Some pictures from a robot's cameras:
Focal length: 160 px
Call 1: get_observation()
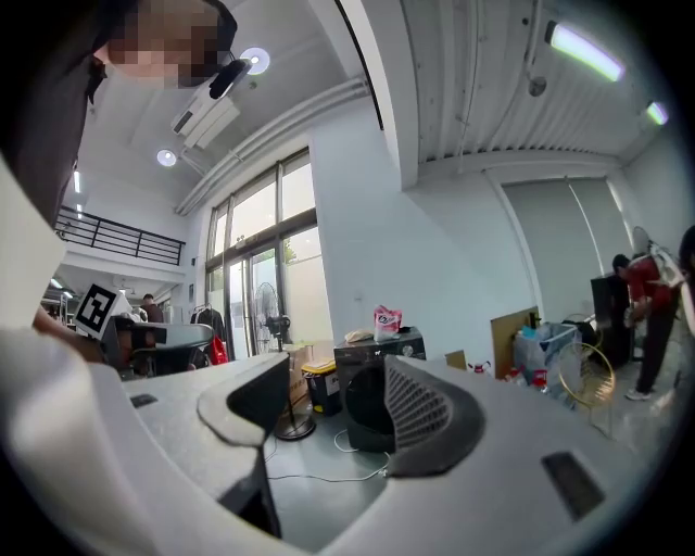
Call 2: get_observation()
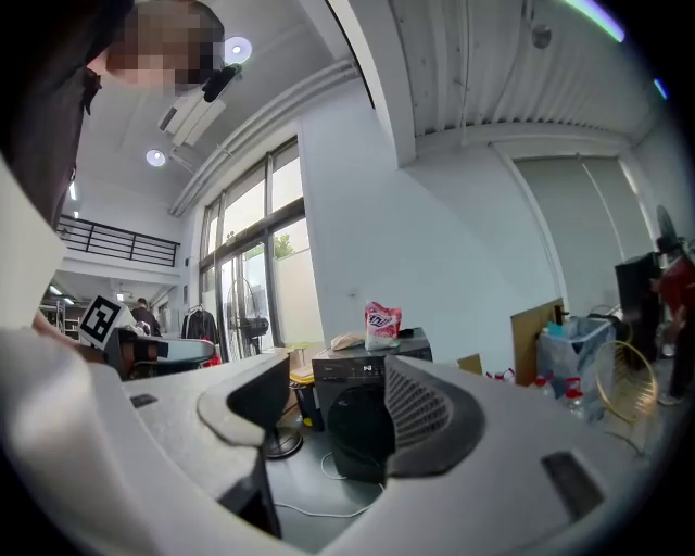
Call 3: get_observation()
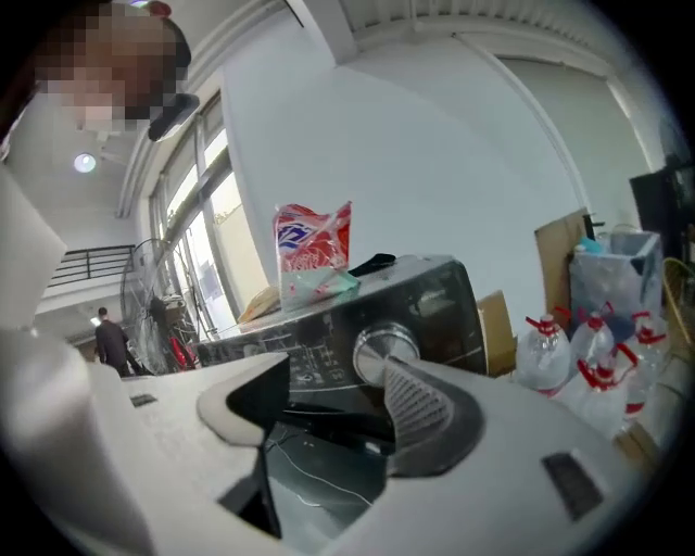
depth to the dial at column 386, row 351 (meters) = 0.15
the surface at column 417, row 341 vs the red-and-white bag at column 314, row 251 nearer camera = surface at column 417, row 341
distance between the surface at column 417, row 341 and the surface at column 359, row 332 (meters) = 0.06
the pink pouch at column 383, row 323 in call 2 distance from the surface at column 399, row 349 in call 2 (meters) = 0.16
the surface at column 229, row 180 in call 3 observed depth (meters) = 1.54
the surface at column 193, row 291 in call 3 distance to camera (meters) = 1.97
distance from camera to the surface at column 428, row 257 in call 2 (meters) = 1.33
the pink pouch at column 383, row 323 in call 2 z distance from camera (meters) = 0.82
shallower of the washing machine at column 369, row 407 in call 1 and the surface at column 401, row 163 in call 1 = washing machine at column 369, row 407 in call 1
